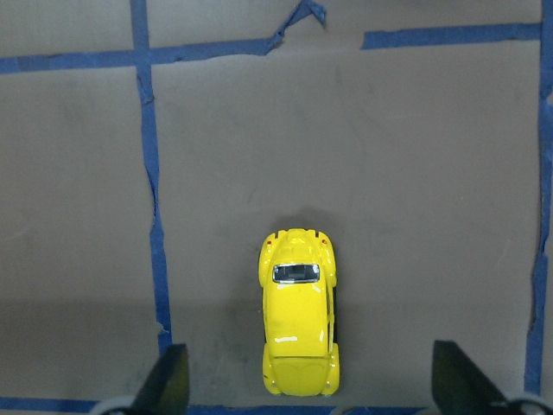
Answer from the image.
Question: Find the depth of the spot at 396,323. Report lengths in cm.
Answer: About 25.5 cm.

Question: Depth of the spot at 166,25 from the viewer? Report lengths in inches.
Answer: Approximately 9.7 in.

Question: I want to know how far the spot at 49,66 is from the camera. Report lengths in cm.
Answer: It's 25.6 cm away.

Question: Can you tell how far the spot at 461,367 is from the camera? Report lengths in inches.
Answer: Maybe 4.9 in.

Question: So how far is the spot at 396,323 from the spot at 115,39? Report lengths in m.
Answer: They're about 0.253 m apart.

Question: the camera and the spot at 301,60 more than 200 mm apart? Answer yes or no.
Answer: Yes.

